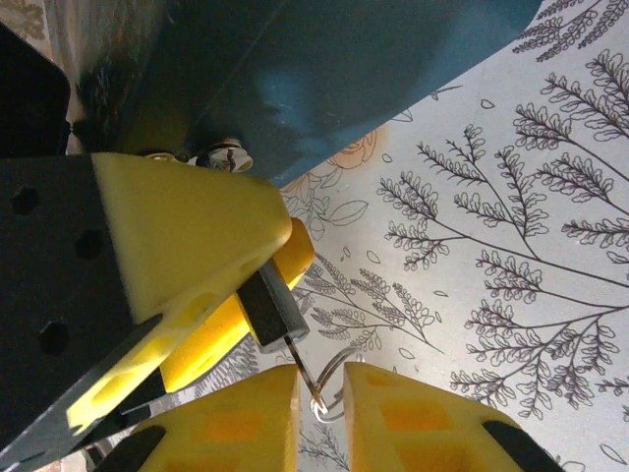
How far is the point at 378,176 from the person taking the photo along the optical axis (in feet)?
0.47

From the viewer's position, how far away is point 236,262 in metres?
0.08

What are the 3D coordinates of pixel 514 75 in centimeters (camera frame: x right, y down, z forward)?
(5.5, -4.5, 10.7)

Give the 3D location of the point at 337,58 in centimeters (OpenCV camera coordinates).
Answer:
(0.4, -3.8, 8.2)

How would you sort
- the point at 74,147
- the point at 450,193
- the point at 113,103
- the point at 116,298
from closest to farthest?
the point at 116,298 < the point at 113,103 < the point at 450,193 < the point at 74,147

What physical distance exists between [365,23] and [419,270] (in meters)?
0.08

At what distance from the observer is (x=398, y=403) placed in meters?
0.07

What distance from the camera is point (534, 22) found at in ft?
0.34

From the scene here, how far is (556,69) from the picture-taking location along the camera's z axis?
0.10 m

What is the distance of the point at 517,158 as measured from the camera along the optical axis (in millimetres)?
108

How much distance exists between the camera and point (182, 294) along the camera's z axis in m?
0.07

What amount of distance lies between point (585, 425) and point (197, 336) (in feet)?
0.35

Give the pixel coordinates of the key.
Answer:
[300, 362]

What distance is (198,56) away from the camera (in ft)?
0.23

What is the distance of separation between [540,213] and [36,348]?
12.0 cm

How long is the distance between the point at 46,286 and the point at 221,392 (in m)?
0.04

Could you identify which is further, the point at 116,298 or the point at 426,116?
the point at 426,116

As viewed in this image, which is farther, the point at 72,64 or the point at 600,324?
the point at 72,64
